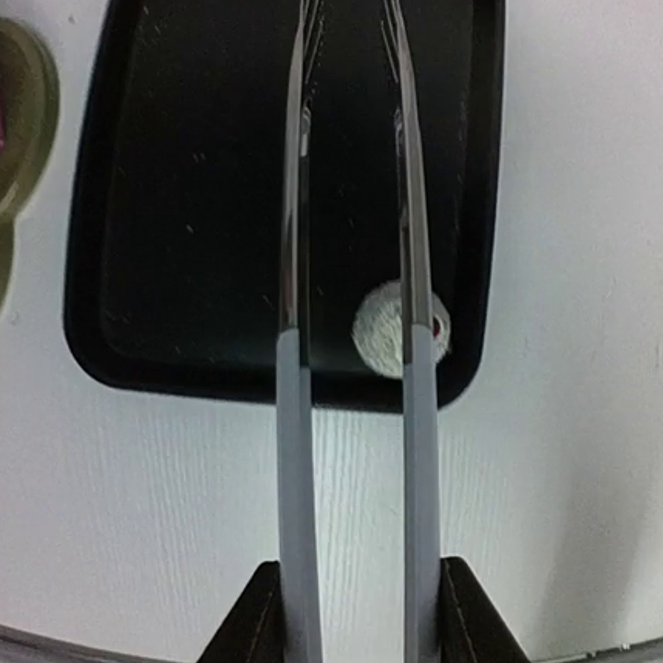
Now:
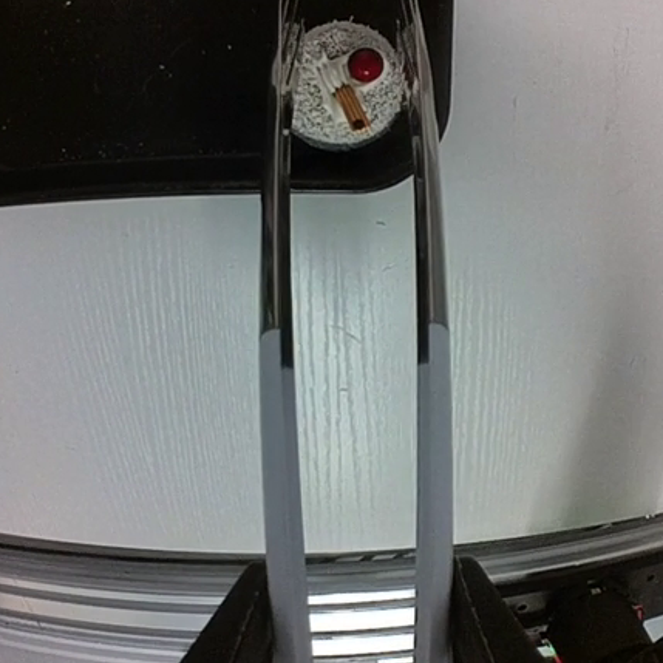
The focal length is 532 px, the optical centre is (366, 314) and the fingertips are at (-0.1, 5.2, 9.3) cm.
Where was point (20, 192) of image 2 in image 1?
[138, 380]
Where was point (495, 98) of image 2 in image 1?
[513, 341]
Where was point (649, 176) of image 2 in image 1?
[623, 392]
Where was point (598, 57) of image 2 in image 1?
[593, 307]
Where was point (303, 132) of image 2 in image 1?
[372, 362]
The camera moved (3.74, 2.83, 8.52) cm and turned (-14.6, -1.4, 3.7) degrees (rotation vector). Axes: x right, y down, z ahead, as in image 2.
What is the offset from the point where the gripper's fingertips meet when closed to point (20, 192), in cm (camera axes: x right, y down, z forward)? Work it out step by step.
Match in image 1: (138, 380)
Lens distortion: too large to triangulate
Depth by eye ~ 20.4 cm
Right of the camera ~ -15.8 cm
Down from the camera ~ -5.6 cm
Offset = (right, down, depth) - fingertips = (-15.8, -5.6, 20.4) - (-0.1, 5.2, 9.3) = (-15.7, -10.8, 11.1) cm
Would the fingertips close on that exact spot? no
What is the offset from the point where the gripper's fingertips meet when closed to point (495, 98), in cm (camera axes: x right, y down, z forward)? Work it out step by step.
Match in image 1: (513, 341)
Lens distortion: too large to triangulate
Depth by eye ~ 22.4 cm
Right of the camera ~ 5.9 cm
Down from the camera ~ -9.9 cm
Offset = (right, down, depth) - fingertips = (5.9, -9.9, 22.4) - (-0.1, 5.2, 9.3) = (6.0, -15.1, 13.1) cm
Would the fingertips close on that exact spot? no
